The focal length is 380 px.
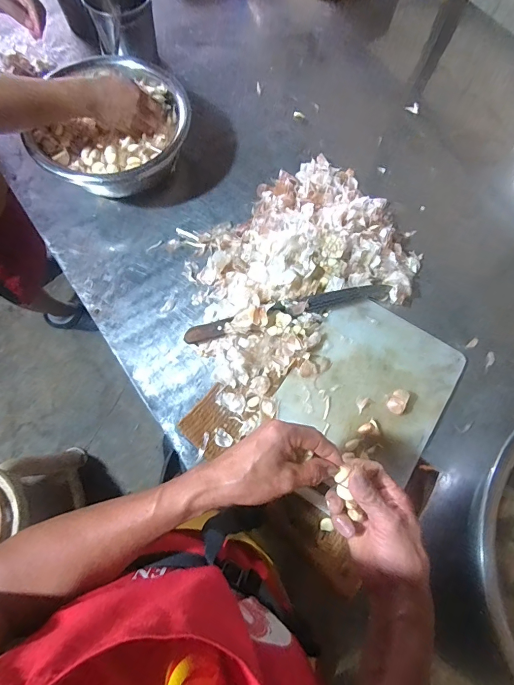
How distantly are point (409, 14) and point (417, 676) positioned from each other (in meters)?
1.49

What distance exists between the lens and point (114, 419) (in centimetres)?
135.9

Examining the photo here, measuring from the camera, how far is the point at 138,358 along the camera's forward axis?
63.6 centimetres

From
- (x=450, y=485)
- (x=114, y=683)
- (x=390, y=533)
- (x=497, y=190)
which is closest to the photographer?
(x=114, y=683)

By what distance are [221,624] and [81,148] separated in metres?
0.74

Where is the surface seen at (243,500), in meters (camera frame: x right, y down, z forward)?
(-0.012, 0.150, 0.362)

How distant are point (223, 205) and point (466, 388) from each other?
554 millimetres

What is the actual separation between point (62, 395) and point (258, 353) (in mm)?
1044

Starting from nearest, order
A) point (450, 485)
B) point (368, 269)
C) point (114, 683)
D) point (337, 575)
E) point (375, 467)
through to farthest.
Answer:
1. point (114, 683)
2. point (375, 467)
3. point (337, 575)
4. point (450, 485)
5. point (368, 269)

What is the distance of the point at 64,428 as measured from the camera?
134.1 centimetres

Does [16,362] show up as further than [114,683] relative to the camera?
Yes

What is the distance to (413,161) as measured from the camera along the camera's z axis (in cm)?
80.3

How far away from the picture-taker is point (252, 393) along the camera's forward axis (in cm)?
61.4

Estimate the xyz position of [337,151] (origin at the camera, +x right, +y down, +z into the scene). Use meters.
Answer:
(0.170, -0.401, 0.800)

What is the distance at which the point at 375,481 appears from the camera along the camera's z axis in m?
0.42

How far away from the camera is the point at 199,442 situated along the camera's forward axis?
0.59m

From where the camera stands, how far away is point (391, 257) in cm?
67.7

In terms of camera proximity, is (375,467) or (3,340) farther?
(3,340)

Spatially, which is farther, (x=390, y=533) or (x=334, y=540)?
(x=334, y=540)

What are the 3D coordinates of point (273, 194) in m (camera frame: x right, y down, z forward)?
(0.032, -0.280, 0.719)

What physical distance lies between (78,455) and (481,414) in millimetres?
1190

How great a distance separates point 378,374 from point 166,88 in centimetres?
64.9

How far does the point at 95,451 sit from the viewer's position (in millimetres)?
1316
